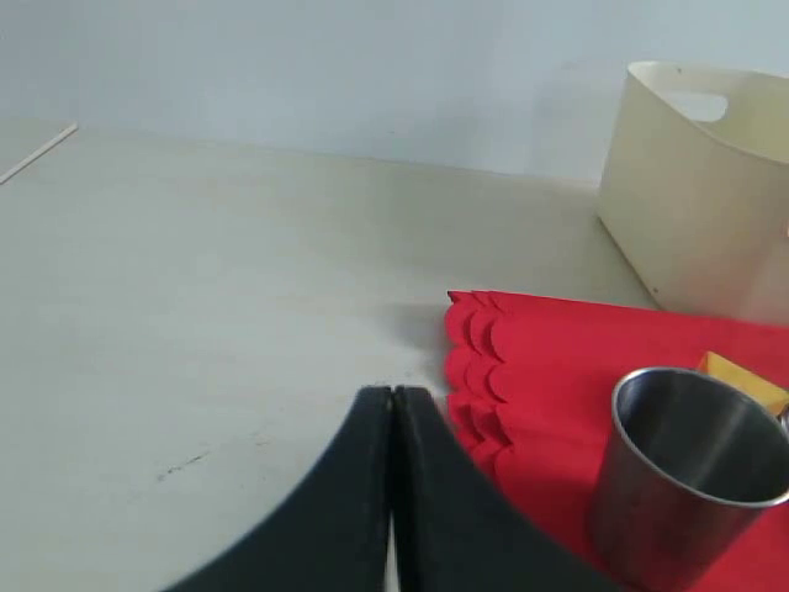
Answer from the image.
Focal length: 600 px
- If I jog the gripper right, will it be heading away from the red cloth at pixel (535, 364)?
- No
- Horizontally in the frame, is the hand to the right or left of the cup?
- Left
- On the screen, to get to the red cloth at pixel (535, 364), which vertical direction does the cup need to take?
- Up
